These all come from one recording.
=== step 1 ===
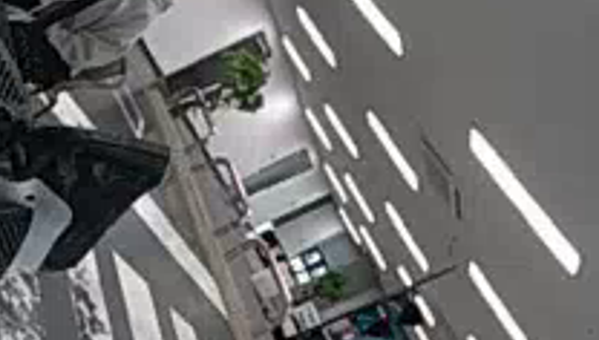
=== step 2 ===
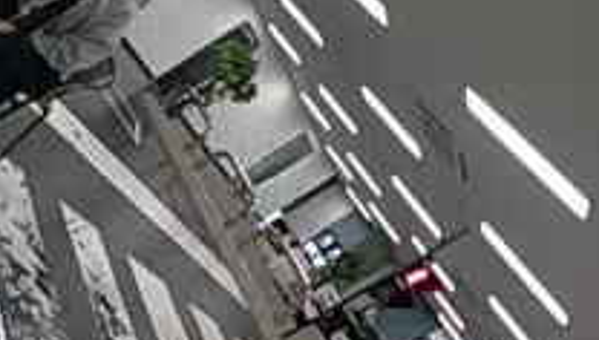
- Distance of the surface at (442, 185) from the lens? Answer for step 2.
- Around 718 cm.
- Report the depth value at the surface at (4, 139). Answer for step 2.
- Around 308 cm.
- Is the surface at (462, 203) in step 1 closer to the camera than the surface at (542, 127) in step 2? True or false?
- False.
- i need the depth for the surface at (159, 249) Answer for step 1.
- Around 524 cm.
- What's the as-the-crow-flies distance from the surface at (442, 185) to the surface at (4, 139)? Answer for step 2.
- Around 514 cm.
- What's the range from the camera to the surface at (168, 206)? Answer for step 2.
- Around 623 cm.
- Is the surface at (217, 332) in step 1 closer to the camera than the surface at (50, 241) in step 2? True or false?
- False.
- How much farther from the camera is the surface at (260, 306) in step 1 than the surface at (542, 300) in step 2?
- 121 cm.
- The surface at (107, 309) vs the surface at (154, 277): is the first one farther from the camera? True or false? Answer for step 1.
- False.
